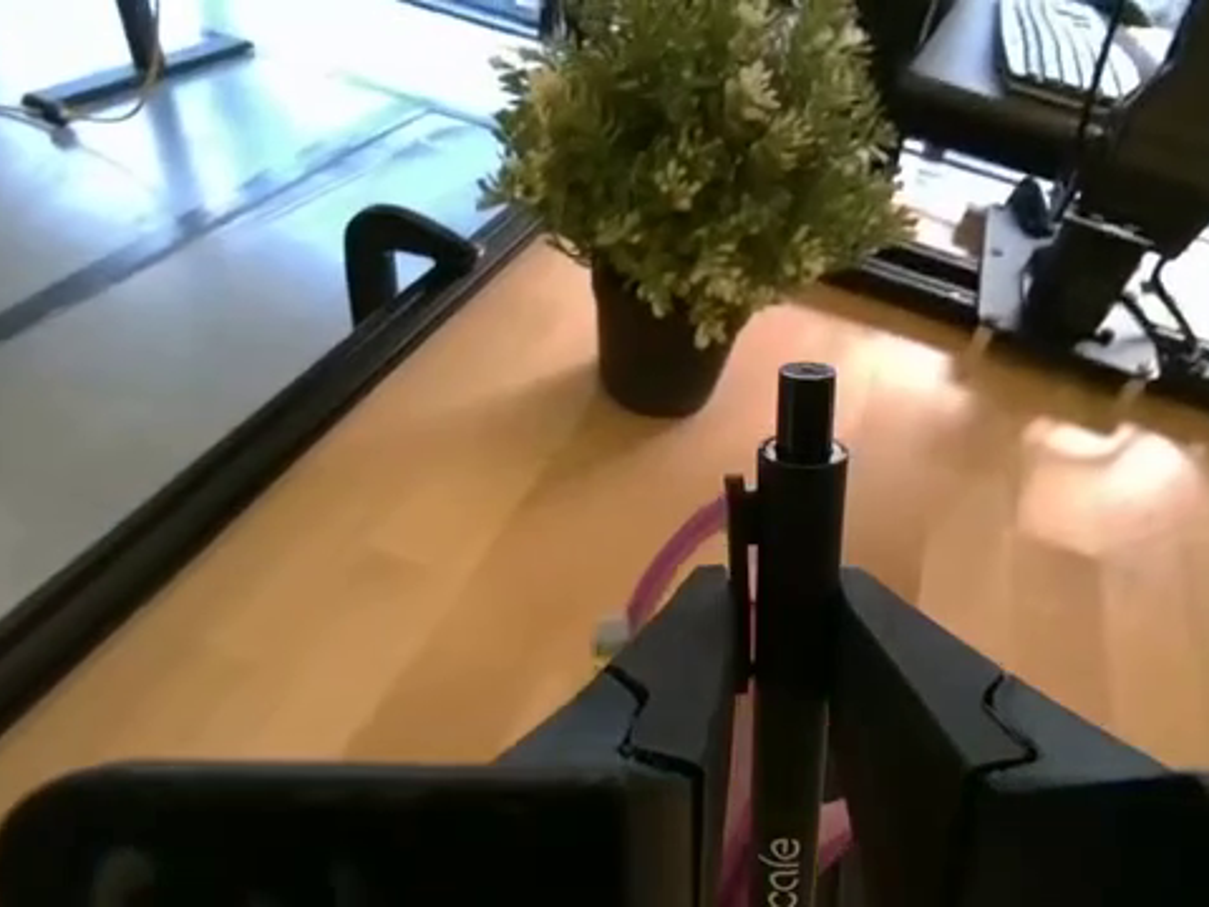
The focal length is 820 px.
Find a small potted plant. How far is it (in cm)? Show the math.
Pixel: (693, 134)
Edge pixels: (562, 248), (864, 56)
Span in pixels = sqrt((864 - 562)^2 + (248 - 56)^2) = 358 px
Real span: about 14.7 cm
Depth = focal length * real span / span in pixels = 820 * 14.7 / 358 = 33.7 cm
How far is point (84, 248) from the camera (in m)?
1.792
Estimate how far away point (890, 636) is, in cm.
8.1
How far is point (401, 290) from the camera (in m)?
0.483
